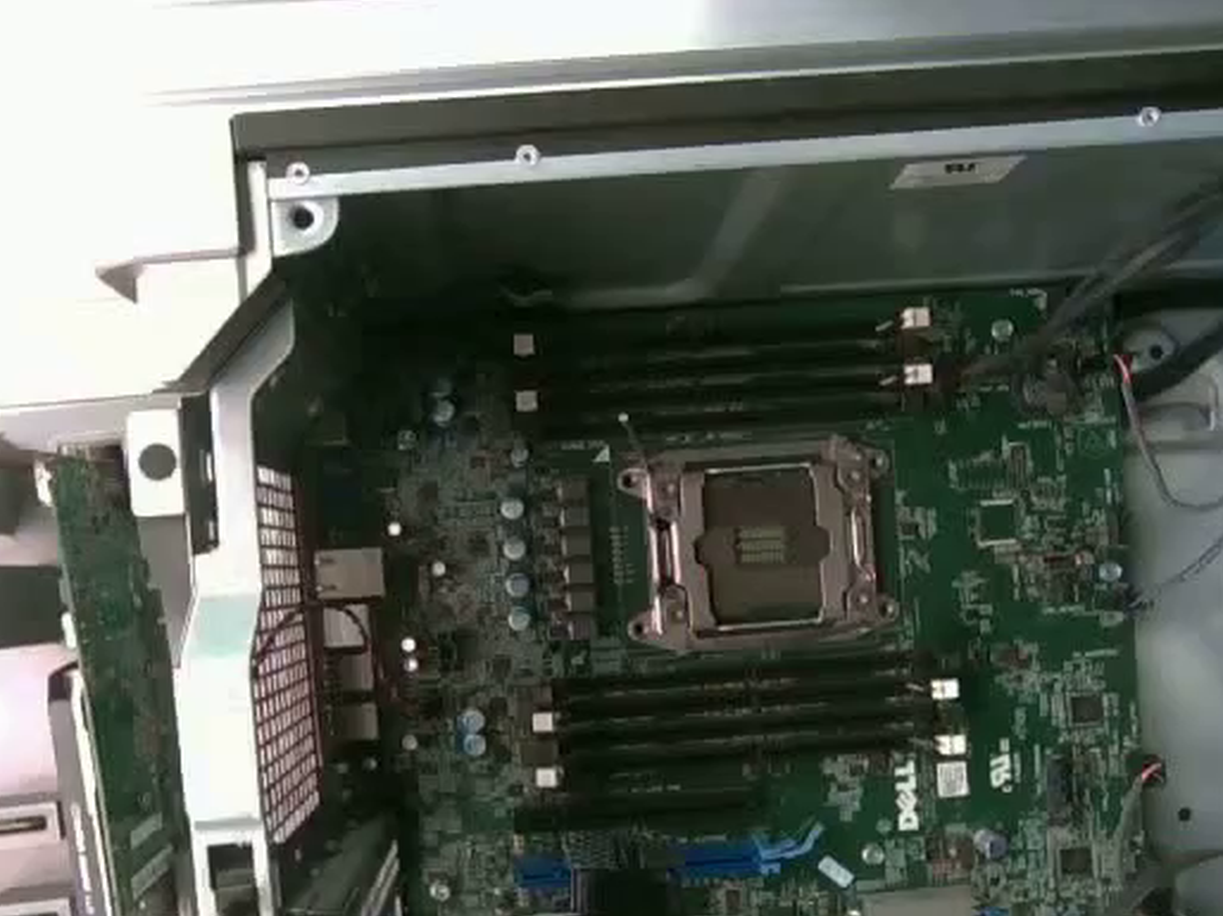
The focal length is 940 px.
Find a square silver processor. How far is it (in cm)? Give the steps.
Position in the image: (760, 529)
Edge pixels: (647, 551), (871, 536)
Apparent size = √((871 - 647)² + (551 - 536)²) = 225 px
Physical size ≈ 8.5 cm
Distance = focal length × physical size / apparent size = 940 × 8.5 / 225 = 35.5 cm
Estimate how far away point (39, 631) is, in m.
0.351
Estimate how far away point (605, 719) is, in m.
0.357
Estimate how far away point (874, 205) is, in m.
0.269
